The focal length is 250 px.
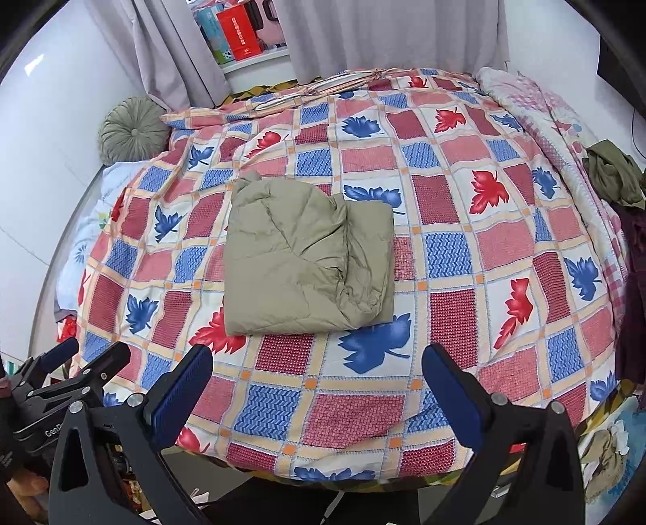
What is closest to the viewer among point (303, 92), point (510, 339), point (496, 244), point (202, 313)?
point (510, 339)

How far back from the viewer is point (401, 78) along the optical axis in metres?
0.696

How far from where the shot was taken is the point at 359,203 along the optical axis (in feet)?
1.416

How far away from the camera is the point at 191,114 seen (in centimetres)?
75.9

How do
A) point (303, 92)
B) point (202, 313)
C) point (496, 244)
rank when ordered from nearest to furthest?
point (496, 244) → point (202, 313) → point (303, 92)

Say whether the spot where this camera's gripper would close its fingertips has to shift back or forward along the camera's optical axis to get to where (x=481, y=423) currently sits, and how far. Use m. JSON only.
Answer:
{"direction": "back", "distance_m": 0.070}

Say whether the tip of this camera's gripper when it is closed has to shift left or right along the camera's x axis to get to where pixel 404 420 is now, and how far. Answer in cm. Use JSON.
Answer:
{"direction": "right", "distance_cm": 13.4}

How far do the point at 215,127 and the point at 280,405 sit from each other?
927mm

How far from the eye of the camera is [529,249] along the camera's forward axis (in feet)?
1.233

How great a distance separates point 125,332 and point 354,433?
629 millimetres

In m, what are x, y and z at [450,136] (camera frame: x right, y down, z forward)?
(0.389, -0.407, 0.562)

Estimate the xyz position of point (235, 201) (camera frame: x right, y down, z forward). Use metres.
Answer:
(-0.174, -0.162, 0.496)

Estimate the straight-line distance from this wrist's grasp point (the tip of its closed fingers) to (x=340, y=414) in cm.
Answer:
28.8

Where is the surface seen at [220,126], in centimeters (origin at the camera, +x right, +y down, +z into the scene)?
(-35.9, -56.5, 75.9)

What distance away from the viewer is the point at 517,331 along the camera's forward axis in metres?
0.335

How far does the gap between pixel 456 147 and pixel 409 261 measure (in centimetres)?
39.4

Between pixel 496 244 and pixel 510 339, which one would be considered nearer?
pixel 510 339

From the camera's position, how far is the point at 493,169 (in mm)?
478

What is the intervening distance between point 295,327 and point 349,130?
584 mm

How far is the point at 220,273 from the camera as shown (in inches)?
20.92

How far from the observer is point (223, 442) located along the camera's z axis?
0.353 m

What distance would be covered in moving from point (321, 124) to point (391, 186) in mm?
325

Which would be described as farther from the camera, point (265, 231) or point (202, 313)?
point (202, 313)

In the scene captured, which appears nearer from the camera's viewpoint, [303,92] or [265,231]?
[265,231]

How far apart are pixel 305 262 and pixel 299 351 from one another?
0.521ft

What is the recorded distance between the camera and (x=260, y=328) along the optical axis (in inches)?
14.73

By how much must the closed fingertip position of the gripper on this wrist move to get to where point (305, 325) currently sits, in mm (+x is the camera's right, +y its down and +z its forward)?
(-17, 32, 219)
